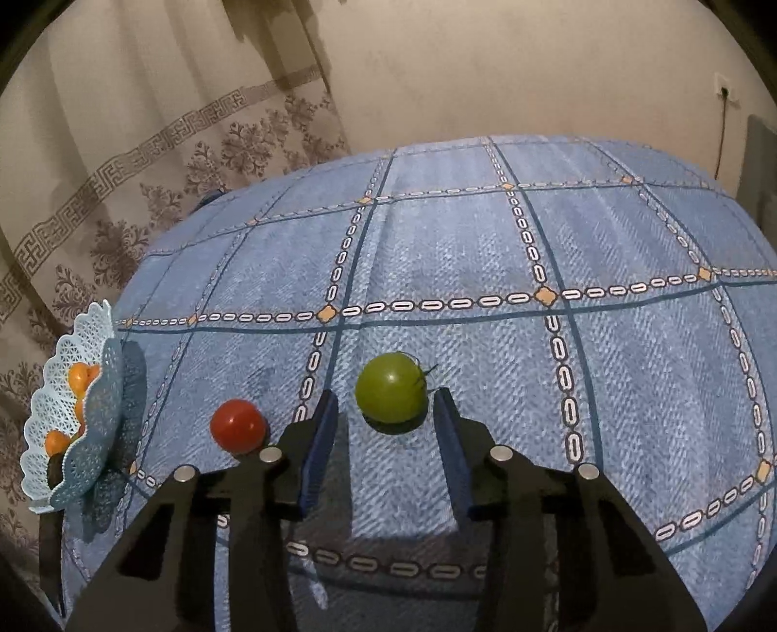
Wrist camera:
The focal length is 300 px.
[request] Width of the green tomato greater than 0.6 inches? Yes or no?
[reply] Yes
